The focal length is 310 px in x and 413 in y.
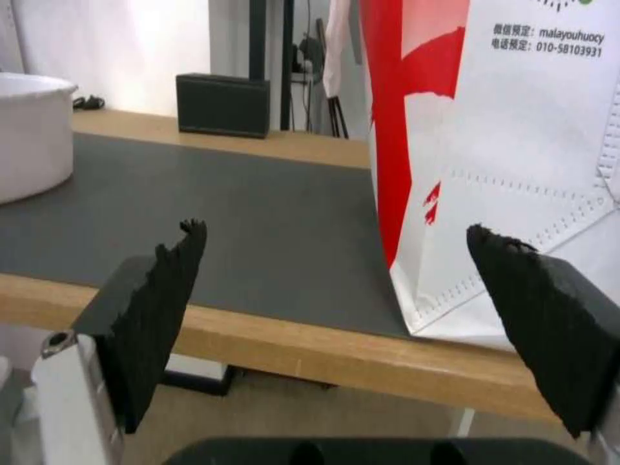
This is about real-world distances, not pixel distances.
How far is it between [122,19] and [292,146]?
0.546 metres

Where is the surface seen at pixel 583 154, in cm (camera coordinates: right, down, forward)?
(16.1, -3.5, 18.4)

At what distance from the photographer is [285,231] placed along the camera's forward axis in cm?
39.8

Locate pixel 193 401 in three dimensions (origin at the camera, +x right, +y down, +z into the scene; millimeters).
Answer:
(-455, 491, 1219)

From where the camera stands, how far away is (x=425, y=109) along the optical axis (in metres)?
0.203

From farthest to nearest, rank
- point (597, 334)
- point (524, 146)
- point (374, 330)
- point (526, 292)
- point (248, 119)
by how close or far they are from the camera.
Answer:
point (248, 119)
point (374, 330)
point (524, 146)
point (526, 292)
point (597, 334)

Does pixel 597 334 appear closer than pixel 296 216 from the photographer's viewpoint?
Yes

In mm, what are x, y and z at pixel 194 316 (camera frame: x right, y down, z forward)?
(-98, 52, 264)

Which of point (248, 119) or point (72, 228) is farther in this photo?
point (248, 119)

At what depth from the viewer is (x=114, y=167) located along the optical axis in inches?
20.28

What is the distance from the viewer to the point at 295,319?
26.9 centimetres

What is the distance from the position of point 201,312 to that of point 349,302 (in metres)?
0.130

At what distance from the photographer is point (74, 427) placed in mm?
61

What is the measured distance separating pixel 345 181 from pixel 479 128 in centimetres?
39.3

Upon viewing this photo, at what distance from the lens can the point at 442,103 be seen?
0.197 m

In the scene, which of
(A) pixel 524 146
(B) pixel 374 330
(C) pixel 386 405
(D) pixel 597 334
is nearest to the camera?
(D) pixel 597 334

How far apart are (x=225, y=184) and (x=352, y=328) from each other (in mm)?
324

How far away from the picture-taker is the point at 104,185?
1.501ft

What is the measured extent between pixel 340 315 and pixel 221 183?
31.5 centimetres

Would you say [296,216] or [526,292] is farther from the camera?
[296,216]

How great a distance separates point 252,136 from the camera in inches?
29.47

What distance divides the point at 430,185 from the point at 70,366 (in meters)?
0.201

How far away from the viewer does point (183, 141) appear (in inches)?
26.42
